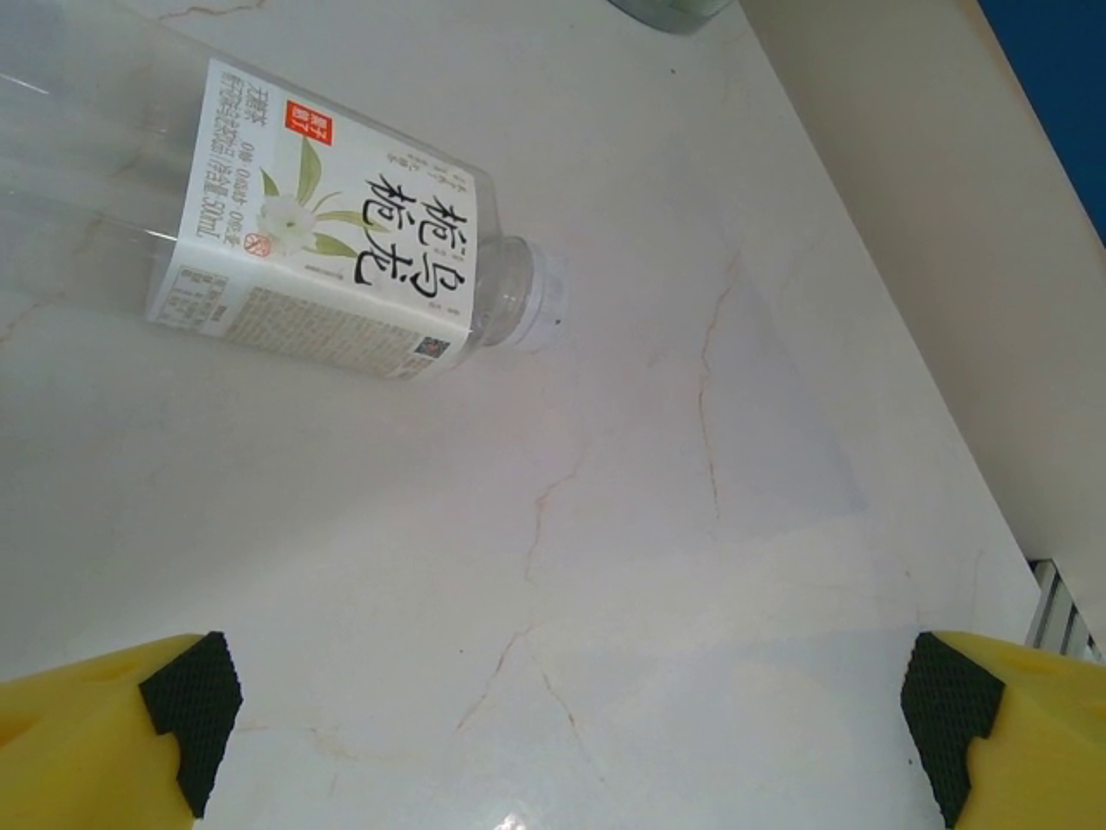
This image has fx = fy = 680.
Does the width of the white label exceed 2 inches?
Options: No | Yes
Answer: Yes
